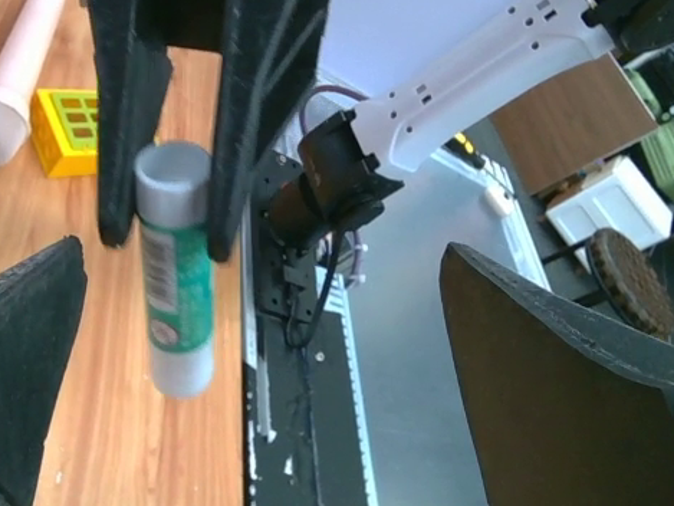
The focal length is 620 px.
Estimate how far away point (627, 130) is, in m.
3.111
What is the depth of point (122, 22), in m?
0.139
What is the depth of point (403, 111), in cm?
50.3
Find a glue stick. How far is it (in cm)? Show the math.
Pixel: (174, 161)
Edge pixels: (144, 270), (211, 268)
Apparent size = √((211 - 144)² + (270 - 268)²) = 67 px
Physical size ≈ 1.7 cm
Depth = focal length · physical size / apparent size = 620 · 1.7 / 67 = 15.7 cm
